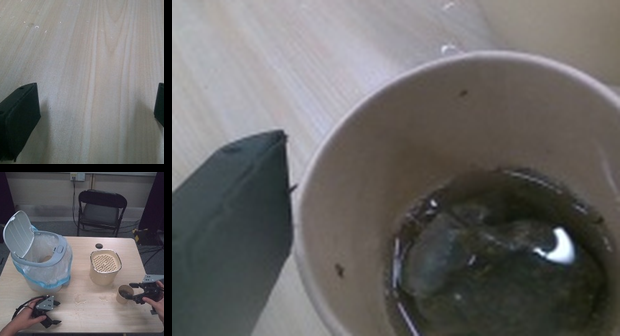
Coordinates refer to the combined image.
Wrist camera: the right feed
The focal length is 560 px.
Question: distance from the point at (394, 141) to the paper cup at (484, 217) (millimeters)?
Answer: Around 35 millimeters

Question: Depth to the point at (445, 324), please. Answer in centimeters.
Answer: Around 14.2 centimeters

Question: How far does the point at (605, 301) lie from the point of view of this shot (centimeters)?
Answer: Around 13.7 centimeters

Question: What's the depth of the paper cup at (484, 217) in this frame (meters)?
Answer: Around 0.151 meters

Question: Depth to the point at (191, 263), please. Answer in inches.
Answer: Around 2.7 inches

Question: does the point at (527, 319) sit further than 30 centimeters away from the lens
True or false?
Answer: False

